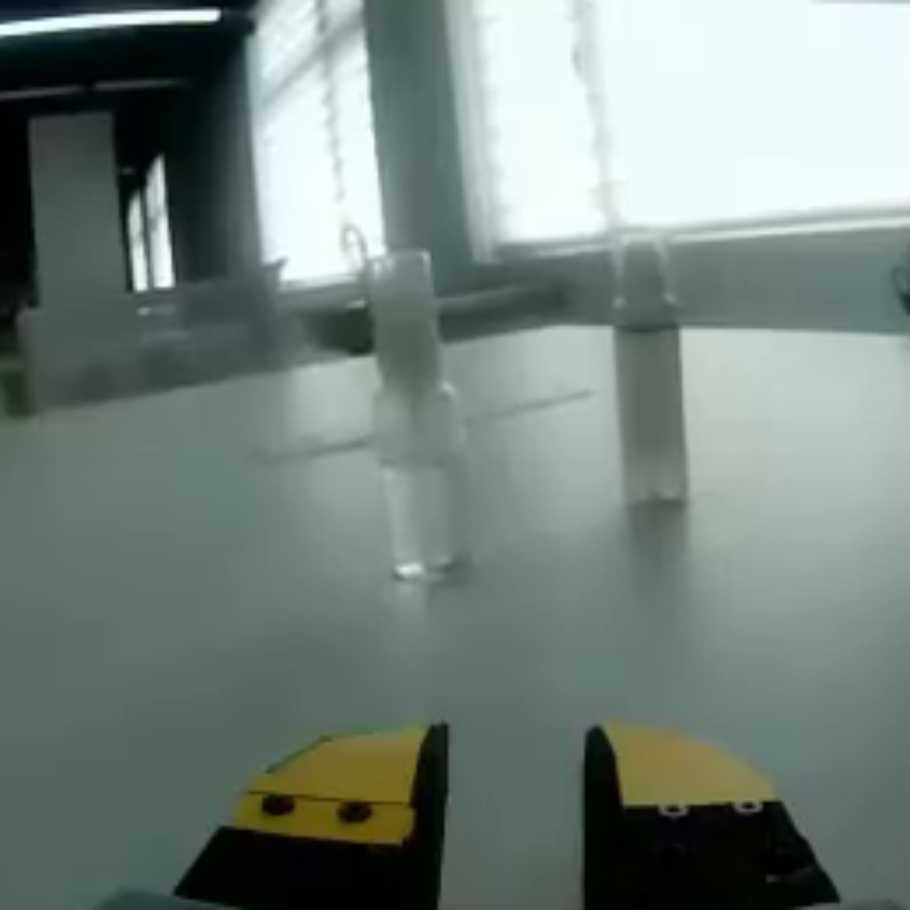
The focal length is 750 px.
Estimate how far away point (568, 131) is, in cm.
200.3
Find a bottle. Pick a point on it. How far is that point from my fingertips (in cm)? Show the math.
Where the fingertips would meet: at (460, 697), depth ~ 12.4 cm
Bottle: at (649, 351), depth ~ 31.9 cm
Ahead = object depth - fingertip depth = 31.9 - 12.4 = 19.5 cm
Right of the fingertips ~ 7.8 cm
Down from the fingertips ~ -7.5 cm
Total distance = sqrt(ahead**2 + right**2 + down**2) = sqrt(19.5**2 + 7.8**2 + (-7.5)**2) = 22.3 cm
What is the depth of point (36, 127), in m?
4.672
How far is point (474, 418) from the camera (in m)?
0.596
